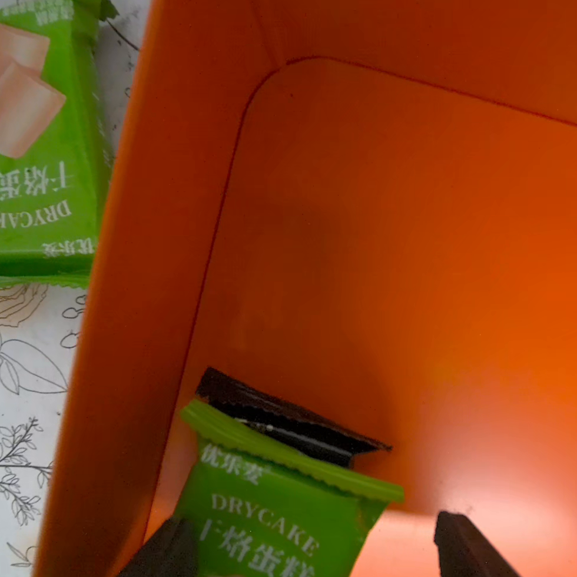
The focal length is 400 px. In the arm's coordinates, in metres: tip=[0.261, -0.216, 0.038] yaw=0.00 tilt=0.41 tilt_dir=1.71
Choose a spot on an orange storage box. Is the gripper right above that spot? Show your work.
Orange storage box: pixel (533, 271)
Where the gripper would land: (306, 530)
Error right in the picture ≈ 0.064 m
Error up in the picture ≈ 0.059 m
Picture right, in the arm's axes = (cos(yaw), sin(yaw)) = (cos(0.00), sin(0.00)) = (1.000, 0.000)
Picture up, in the arm's axes = (-sin(yaw), cos(yaw)) = (0.000, 1.000)
Move = error right × picture right + error up × picture up = 0.064 × (1.000, 0.000) + 0.059 × (0.000, 1.000) = (0.064, 0.059) m
Goal = tip + move = (0.261, -0.216) + (0.064, 0.059) = (0.325, -0.157) m
Distance to move = √(0.064² + 0.059²) = 0.087 m
Lined up (within 0.02 m)? 0.087 ≥ 0.02, so no
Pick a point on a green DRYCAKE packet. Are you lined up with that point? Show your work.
Green DRYCAKE packet: pixel (288, 497)
Where the gripper would land: (306, 530)
Error right in the picture ≈ -0.004 m
Error up in the picture ≈ 0.011 m
Picture right, in the arm's axes = (cos(yaw), sin(yaw)) = (cos(0.00), sin(0.00)) = (1.000, 0.000)
Picture up, in the arm's axes = (-sin(yaw), cos(yaw)) = (0.000, 1.000)
Move = error right × picture right + error up × picture up = -0.004 × (1.000, 0.000) + 0.011 × (0.000, 1.000) = (-0.004, 0.011) m
Goal = tip + move = (0.261, -0.216) + (-0.004, 0.011) = (0.257, -0.205) m
Distance to move = √((-0.004)² + 0.011²) = 0.012 m
Lined up (within 0.02 m)? 0.012 < 0.02, so yes
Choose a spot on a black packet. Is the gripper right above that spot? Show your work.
Black packet: pixel (288, 427)
Where the gripper would land: (306, 530)
Error right in the picture ≈ -0.005 m
Error up in the picture ≈ 0.020 m
Picture right, in the arm's axes = (cos(yaw), sin(yaw)) = (cos(0.00), sin(0.00)) = (1.000, 0.000)
Picture up, in the arm's axes = (-sin(yaw), cos(yaw)) = (0.000, 1.000)
Move = error right × picture right + error up × picture up = -0.005 × (1.000, 0.000) + 0.020 × (0.000, 1.000) = (-0.005, 0.020) m
Goal = tip + move = (0.261, -0.216) + (-0.005, 0.020) = (0.256, -0.196) m
Distance to move = √((-0.005)² + 0.020²) = 0.021 m
Lined up (within 0.02 m)? 0.021 ≥ 0.02, so no
